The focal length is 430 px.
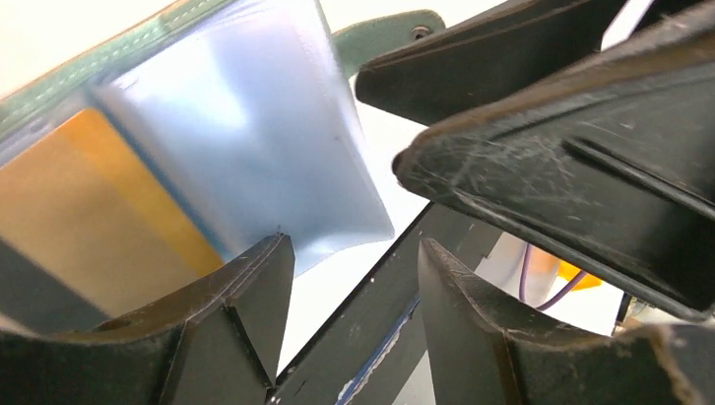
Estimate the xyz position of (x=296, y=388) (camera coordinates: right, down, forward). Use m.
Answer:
(-0.032, 0.098, 0.226)

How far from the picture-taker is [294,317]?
210 millimetres

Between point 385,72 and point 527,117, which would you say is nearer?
point 527,117

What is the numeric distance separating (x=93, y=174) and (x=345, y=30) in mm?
114

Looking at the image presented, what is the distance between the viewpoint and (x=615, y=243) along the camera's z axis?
0.10 m

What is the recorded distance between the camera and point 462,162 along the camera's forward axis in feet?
0.29

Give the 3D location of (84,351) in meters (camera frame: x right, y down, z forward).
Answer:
(-0.028, 0.015, 0.044)

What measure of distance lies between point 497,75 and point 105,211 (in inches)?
5.25

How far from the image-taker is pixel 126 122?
120 millimetres

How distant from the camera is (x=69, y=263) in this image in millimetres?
118

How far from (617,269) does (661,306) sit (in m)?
0.01

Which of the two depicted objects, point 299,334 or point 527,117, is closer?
point 527,117

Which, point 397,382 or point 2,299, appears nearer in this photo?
point 2,299

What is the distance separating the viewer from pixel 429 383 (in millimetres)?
388

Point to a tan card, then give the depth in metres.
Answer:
(62, 212), 0.113 metres

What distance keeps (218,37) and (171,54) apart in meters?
0.01

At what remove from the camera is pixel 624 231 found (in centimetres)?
10.2

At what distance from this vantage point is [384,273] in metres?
0.27
